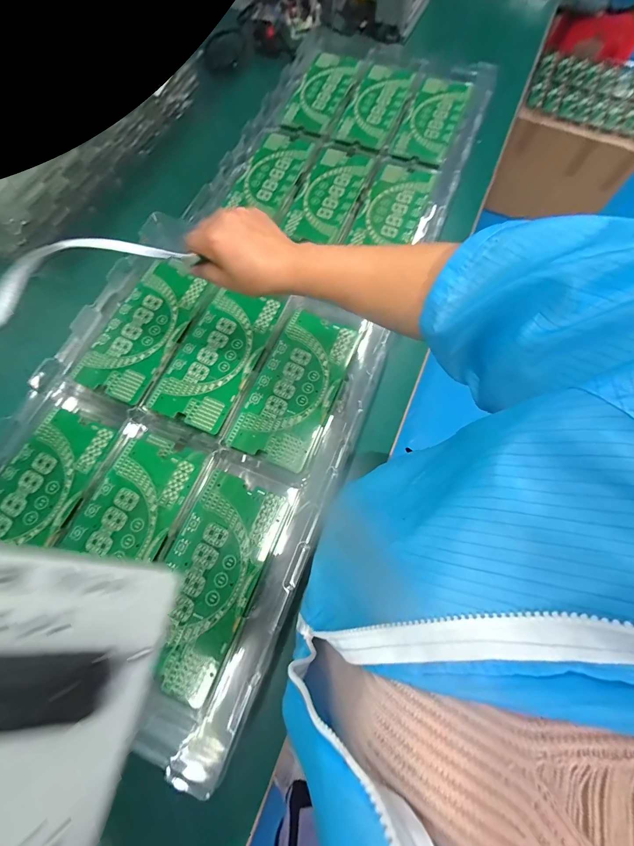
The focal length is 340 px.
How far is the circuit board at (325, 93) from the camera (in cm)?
75.9
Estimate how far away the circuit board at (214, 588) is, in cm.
42.2
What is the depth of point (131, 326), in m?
0.534
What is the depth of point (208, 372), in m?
0.521
